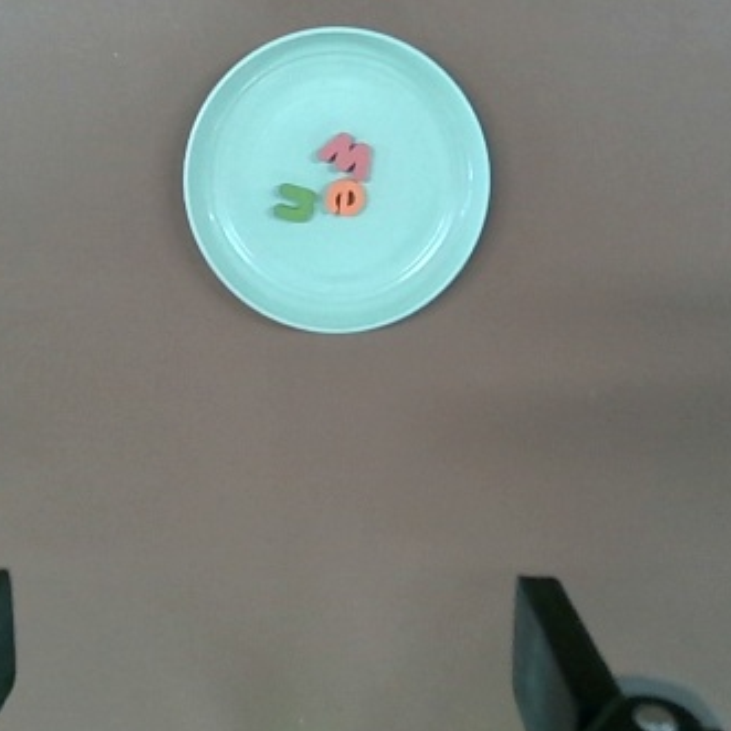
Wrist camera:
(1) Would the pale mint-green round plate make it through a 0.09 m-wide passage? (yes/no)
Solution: No
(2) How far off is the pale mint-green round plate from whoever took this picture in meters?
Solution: About 0.588 m
